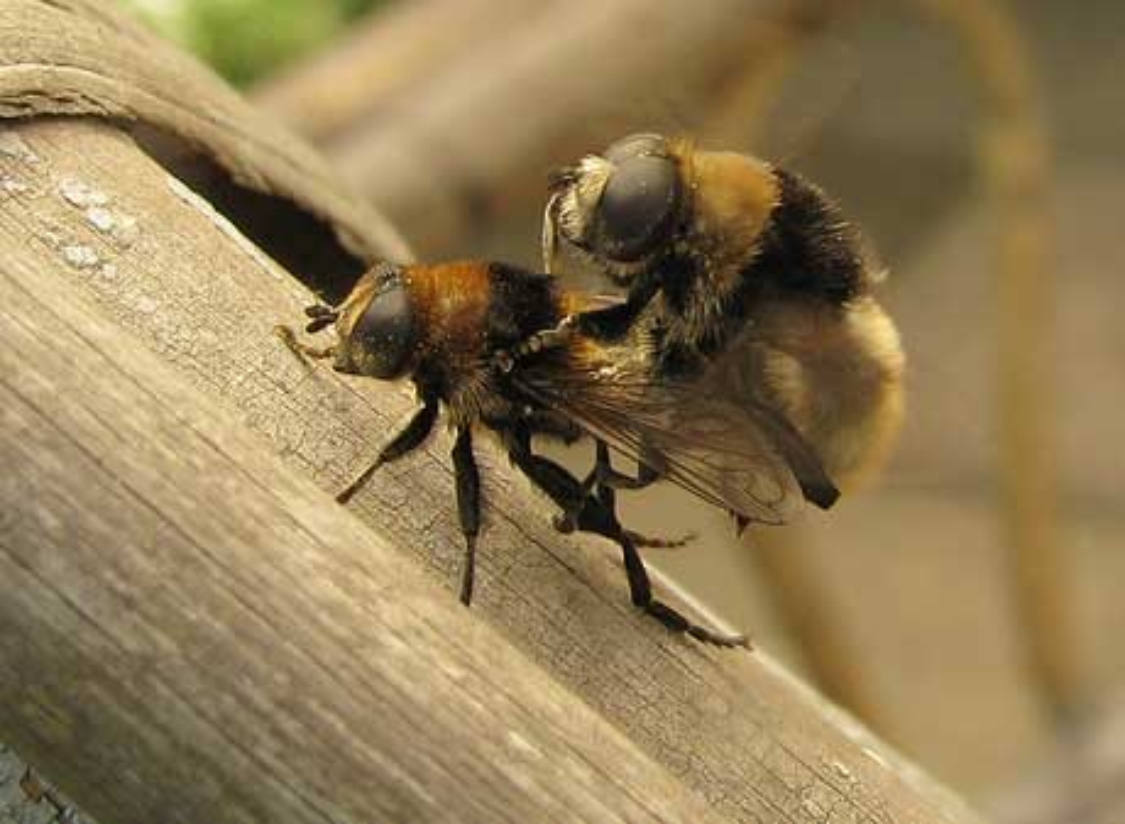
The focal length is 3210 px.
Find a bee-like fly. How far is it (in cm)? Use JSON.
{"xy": [553, 404], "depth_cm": 8.7}
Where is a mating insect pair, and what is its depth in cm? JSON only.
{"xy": [654, 360], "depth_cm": 8.8}
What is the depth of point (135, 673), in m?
0.06
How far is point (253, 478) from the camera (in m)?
0.06
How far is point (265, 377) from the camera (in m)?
0.07
